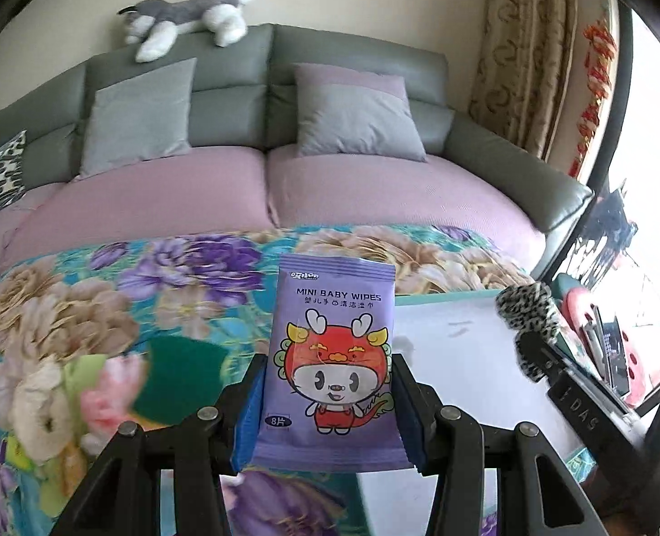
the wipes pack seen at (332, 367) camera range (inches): 4.2
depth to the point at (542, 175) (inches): 27.1
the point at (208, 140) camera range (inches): 31.0
